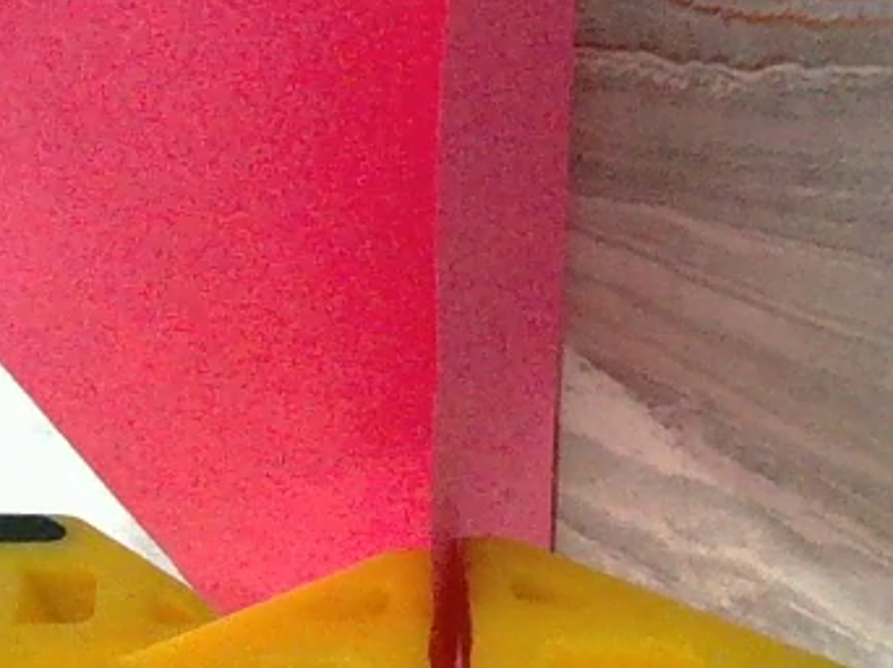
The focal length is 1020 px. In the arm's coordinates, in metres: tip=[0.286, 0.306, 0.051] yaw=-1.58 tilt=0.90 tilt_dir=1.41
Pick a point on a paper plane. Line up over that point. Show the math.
Paper plane: pixel (233, 100)
Where the gripper would land: (688, 460)
Gap right in the image ≈ -0.046 m
Gap up in the image ≈ 0.038 m
Image right, in the arm's axes = (cos(yaw), sin(yaw)) = (cos(-1.58), sin(-1.58)) = (-0.009, -1.000)
Image up, in the arm's axes = (-sin(yaw), cos(yaw)) = (1.000, -0.009)
Move = gap right × image right + gap up × image up = -0.046 × (-0.009, -1.000) + 0.038 × (1.000, -0.009) = (0.038, 0.046) m
New position = tip + move = (0.286, 0.306) + (0.038, 0.046) = (0.324, 0.352) m
Distance to move = √(0.038² + 0.046²) = 0.060 m
Lined up already (within 0.02 m)? 0.060 ≥ 0.02, so no
